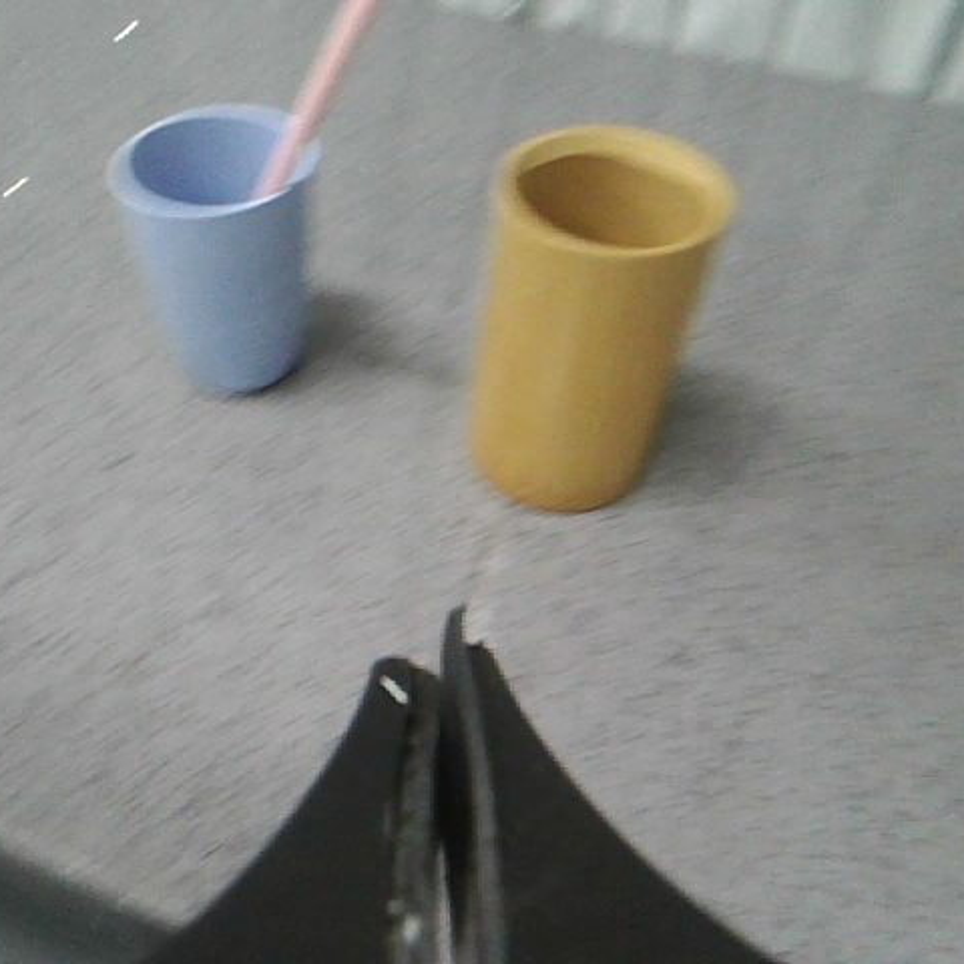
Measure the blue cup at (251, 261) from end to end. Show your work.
Physical span ≈ 11.8 cm
Endpoints: (191, 110), (292, 364)
Span in the image = sqrt((292 - 191)^2 + (364 - 110)^2) = 273 px
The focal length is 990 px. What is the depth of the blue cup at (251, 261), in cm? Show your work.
Depth = focal length * physical span / span in the image = 990 * 11.8 / 273 = 42.8 cm
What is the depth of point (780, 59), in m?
0.69
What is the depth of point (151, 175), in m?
0.42
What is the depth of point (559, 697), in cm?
35.8
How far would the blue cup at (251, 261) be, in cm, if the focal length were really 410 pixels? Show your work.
Depth = focal length * physical span / span in the image = 410 * 11.8 / 273 = 17.7 cm
